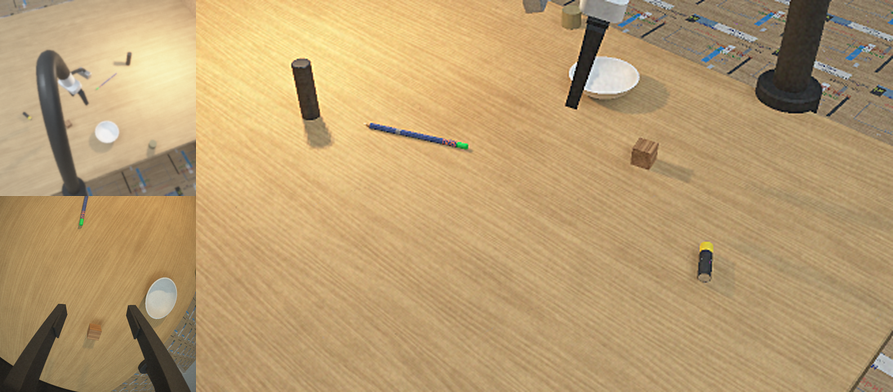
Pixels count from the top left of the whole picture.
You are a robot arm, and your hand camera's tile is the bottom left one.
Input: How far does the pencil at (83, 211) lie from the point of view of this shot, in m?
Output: Close to 0.162 m.
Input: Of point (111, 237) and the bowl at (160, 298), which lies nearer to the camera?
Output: That's point (111, 237).
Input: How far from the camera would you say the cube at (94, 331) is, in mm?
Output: 207 mm from the camera.
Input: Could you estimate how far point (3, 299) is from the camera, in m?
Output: It's about 0.193 m away.
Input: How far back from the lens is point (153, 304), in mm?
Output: It's 230 mm away.
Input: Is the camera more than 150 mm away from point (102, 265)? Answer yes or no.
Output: yes
